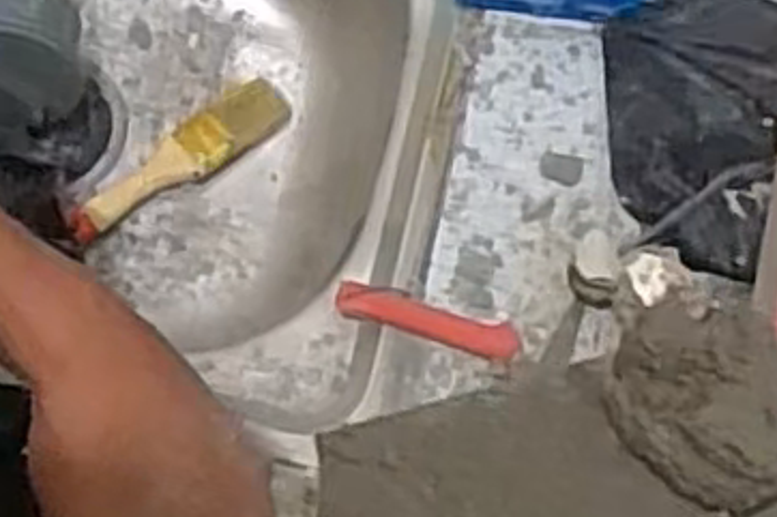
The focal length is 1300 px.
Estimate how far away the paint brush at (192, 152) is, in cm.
83.5
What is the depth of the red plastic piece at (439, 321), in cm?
67.6
